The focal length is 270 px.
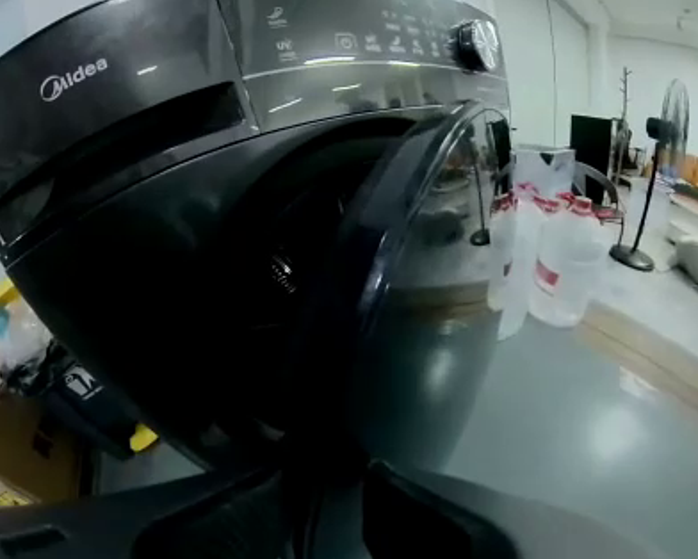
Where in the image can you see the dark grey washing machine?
[177, 93]

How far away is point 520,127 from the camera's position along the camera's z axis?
2270mm

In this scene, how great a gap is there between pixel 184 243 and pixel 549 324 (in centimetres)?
132.0

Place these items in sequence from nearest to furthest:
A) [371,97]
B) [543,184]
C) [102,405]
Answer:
[371,97] → [102,405] → [543,184]

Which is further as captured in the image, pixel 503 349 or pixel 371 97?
pixel 503 349

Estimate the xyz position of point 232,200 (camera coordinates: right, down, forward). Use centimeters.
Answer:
(-8.4, -6.0, 18.8)

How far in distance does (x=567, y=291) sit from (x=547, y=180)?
2.468ft

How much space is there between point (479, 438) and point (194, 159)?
2.691ft

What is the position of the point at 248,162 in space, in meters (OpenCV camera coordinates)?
(-0.072, -0.087, 0.186)

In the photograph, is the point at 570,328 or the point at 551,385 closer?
the point at 551,385

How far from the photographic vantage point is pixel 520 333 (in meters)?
0.912

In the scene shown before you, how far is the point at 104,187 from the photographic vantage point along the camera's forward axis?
0.441 feet

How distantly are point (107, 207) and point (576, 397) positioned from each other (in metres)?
1.079

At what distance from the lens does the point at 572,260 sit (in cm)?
87.8

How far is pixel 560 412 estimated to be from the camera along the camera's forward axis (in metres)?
0.617

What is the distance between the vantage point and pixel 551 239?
937 mm

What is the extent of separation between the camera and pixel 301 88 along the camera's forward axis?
7.44 inches

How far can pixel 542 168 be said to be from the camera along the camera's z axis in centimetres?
131.1
